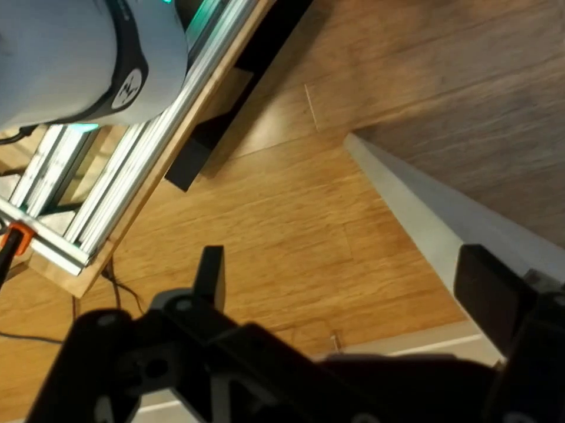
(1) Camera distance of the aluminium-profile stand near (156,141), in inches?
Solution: Close to 18.0 in.
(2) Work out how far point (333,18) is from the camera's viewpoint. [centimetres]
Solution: 112.9 cm, roughly.
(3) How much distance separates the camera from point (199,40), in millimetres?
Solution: Estimated at 428 mm.
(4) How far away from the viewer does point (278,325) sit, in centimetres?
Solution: The depth is 139.5 cm.
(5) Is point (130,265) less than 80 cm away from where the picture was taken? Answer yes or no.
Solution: No.
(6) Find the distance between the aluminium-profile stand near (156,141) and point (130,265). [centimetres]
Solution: My estimate is 100.0 cm.
